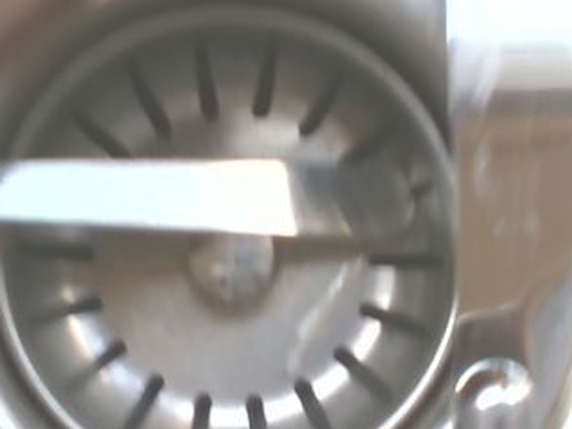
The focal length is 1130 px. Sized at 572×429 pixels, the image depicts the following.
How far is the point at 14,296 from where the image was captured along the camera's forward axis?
7.25 inches

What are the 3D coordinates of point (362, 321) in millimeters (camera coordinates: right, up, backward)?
(14, -19, -201)

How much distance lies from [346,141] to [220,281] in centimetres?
3.3

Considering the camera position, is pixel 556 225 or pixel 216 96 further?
pixel 216 96

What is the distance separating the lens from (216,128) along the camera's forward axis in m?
0.192

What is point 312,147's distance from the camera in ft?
0.630

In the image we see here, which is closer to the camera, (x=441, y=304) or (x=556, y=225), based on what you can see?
(x=556, y=225)

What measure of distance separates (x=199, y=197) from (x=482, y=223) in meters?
0.049

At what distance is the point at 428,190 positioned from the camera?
7.47 inches

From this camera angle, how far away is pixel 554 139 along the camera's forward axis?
0.487 ft

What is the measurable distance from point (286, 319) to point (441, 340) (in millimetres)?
28

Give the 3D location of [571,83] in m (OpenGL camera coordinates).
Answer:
(0.037, 0.017, -0.148)

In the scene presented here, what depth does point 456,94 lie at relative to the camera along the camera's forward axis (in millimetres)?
149

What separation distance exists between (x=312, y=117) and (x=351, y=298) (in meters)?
0.034

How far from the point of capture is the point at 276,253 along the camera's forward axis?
0.657 feet

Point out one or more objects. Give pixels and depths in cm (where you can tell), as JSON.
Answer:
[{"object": "knife", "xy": [505, 246]}, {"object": "drain", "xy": [222, 302], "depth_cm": 20.0}]

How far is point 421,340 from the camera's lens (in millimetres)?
195
